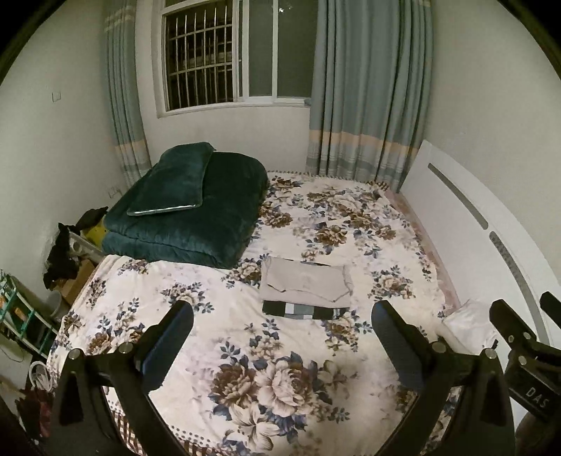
<question>What's the depth to the folded beige garment at pixel (306,283)? Report lengths in inches.</question>
<answer>It's about 28.4 inches away.</answer>
<question>Distance from camera: which is greater, the floral bed sheet at pixel (281,379) or the folded dark striped garment at pixel (305,310)?</question>
<answer>Farther: the folded dark striped garment</answer>
<question>In this picture, how far from the camera is the surface at (157,313)? Report lengths in inches.</question>
<answer>26.3 inches, roughly.</answer>
<question>From the camera, how far is the surface at (137,152)? Report lengths in inches.</question>
<answer>It's about 61.7 inches away.</answer>
<question>How far does the pillow at pixel (188,204) sit from the surface at (335,62)? Report lengths in inches.</question>
<answer>~50.2 inches</answer>
<question>Can you tell how far the pillow at pixel (188,204) is from the camera? Report lengths in inches.</question>
<answer>Roughly 34.5 inches from the viewpoint.</answer>
